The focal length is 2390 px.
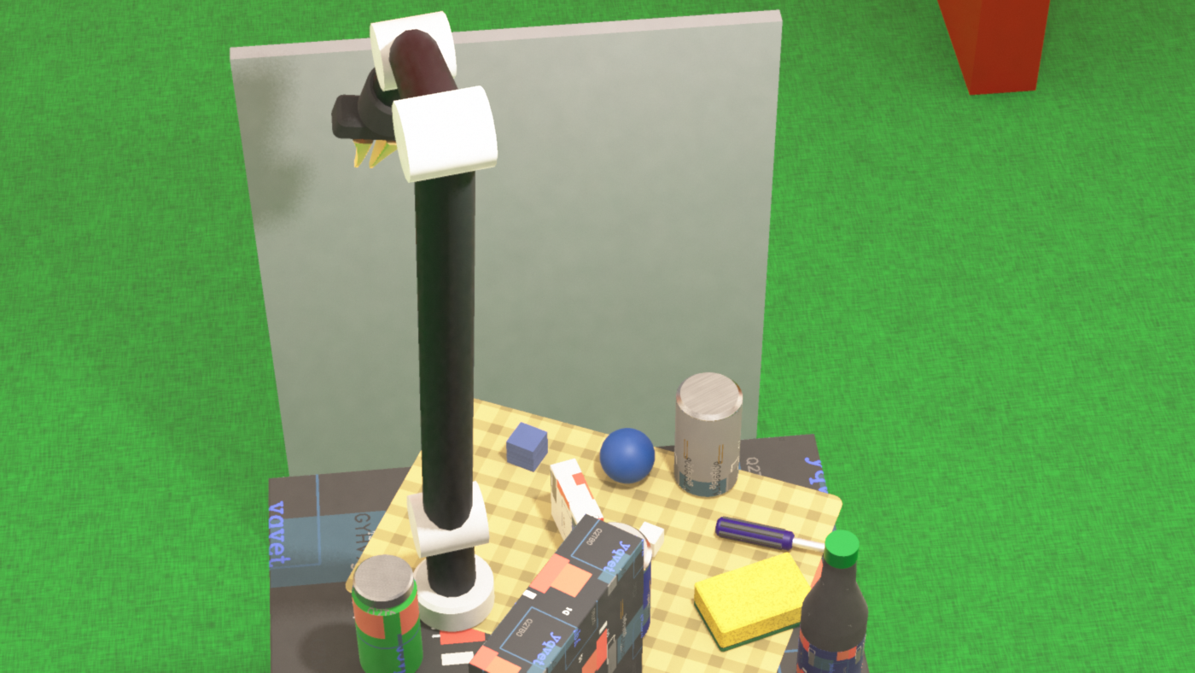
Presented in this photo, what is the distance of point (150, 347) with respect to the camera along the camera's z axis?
11.274 feet

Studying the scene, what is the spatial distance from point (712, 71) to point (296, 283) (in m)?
0.544

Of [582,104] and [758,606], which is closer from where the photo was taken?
[758,606]

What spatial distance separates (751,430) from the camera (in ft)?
9.877

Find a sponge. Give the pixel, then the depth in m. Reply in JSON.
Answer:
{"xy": [752, 601], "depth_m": 2.295}

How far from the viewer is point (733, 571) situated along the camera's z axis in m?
2.321

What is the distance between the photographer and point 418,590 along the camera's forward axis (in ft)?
7.559

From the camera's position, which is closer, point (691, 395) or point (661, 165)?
point (691, 395)

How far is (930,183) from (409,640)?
5.526ft

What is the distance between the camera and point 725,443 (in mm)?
2376

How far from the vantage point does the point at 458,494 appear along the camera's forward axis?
2.175 m

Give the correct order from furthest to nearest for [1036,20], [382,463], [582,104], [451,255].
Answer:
[1036,20]
[382,463]
[582,104]
[451,255]

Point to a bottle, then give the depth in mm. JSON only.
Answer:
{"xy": [834, 612], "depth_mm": 2123}

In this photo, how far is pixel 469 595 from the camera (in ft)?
7.543

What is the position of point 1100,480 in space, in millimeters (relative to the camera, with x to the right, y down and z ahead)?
(683, 195, 3248)

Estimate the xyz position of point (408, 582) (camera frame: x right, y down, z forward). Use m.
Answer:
(-0.173, 0.226, 2.195)

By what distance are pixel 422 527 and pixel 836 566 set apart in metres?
0.393

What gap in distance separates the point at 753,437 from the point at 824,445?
299 millimetres

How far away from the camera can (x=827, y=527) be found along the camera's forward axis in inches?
94.64
